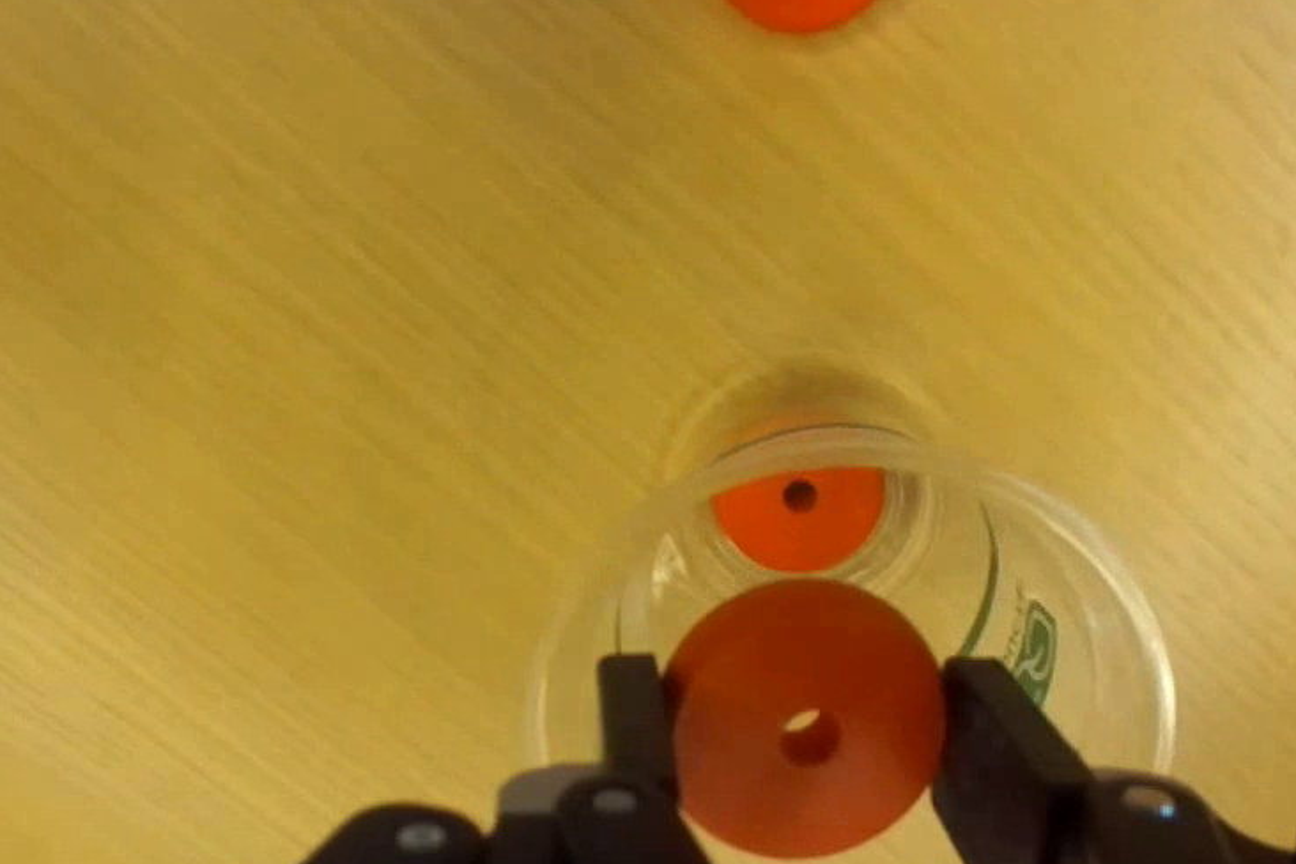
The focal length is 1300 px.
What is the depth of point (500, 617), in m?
0.313
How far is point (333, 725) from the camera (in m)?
0.330
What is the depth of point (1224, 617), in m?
0.293
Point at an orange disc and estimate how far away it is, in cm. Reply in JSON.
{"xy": [804, 682], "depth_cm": 16.4}
